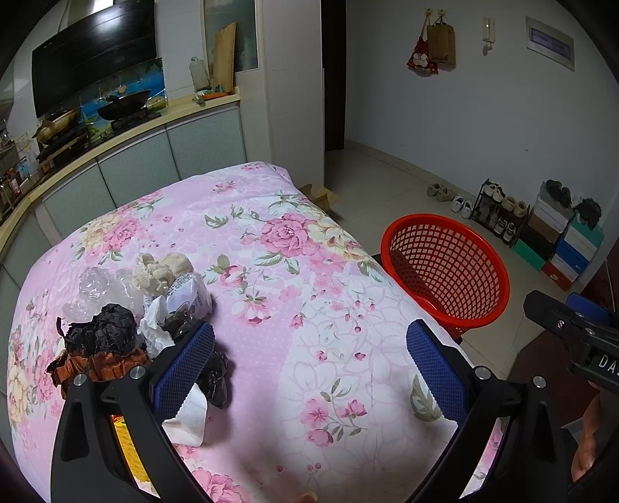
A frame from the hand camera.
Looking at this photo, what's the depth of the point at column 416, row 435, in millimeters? It's roughly 132 millimeters from the lens.
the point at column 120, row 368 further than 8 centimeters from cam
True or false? true
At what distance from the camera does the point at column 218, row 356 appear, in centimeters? Its depth is about 16.7 centimeters.
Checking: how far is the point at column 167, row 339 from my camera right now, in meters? Around 0.144 meters.
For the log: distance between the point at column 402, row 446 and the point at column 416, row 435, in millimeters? 14 millimeters or so.
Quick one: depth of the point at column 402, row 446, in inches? About 5.0 inches from the camera.
